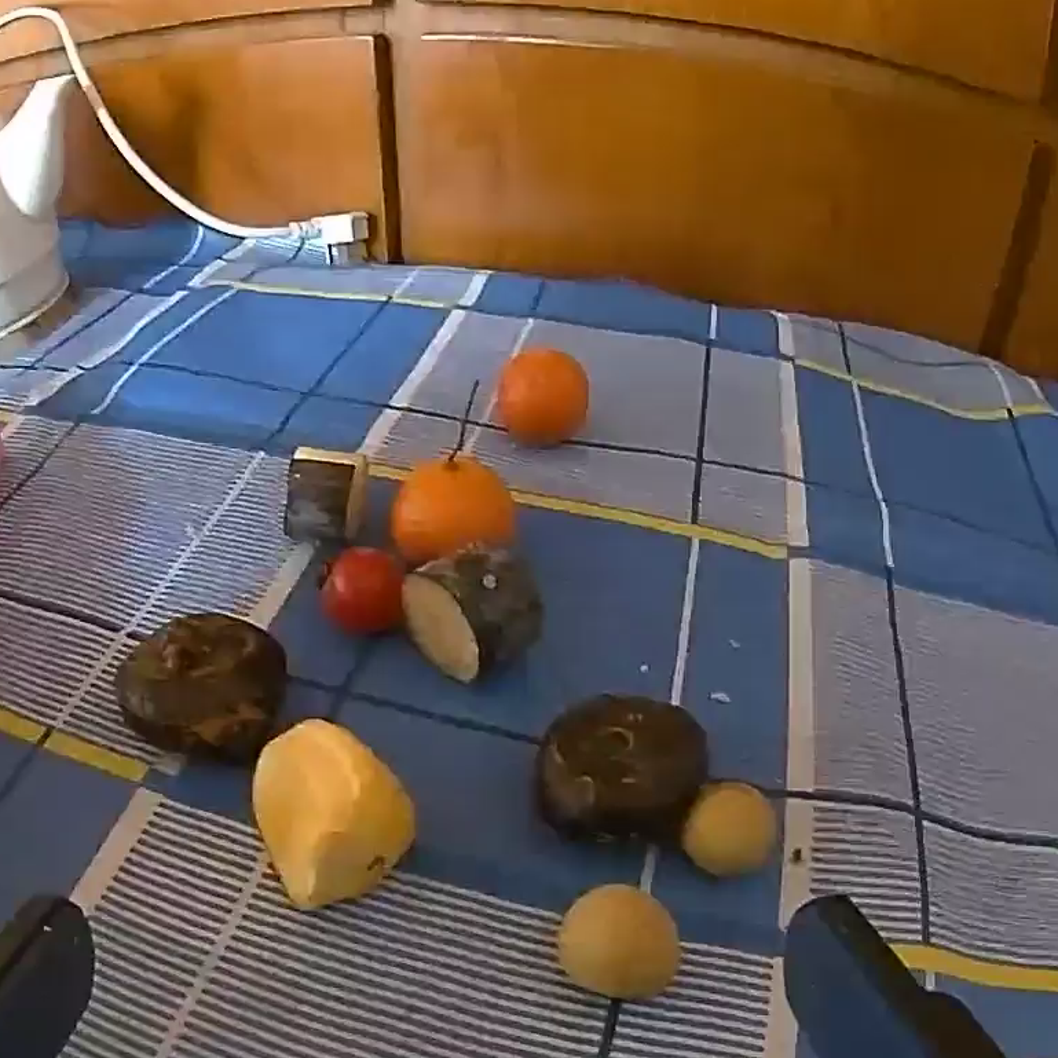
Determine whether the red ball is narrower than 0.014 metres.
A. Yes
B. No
B
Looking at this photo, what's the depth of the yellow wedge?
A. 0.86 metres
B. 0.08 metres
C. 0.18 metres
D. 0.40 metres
C
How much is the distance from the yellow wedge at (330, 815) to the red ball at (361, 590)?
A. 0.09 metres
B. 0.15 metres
A
